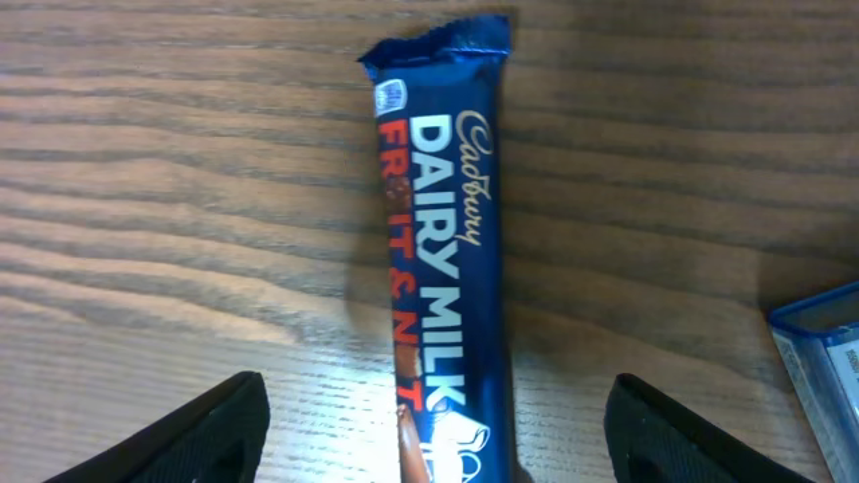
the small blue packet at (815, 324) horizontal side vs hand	Right.
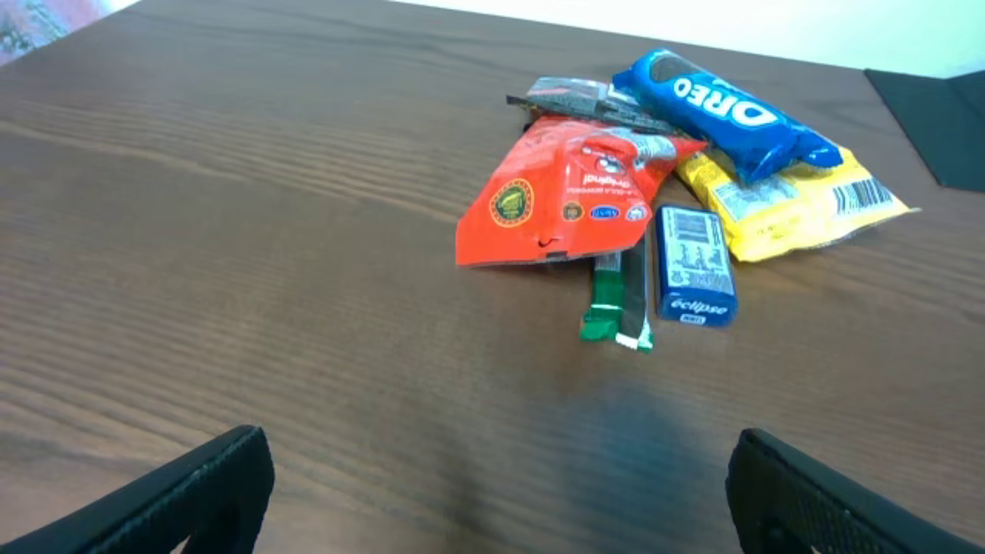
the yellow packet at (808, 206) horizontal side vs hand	Right.
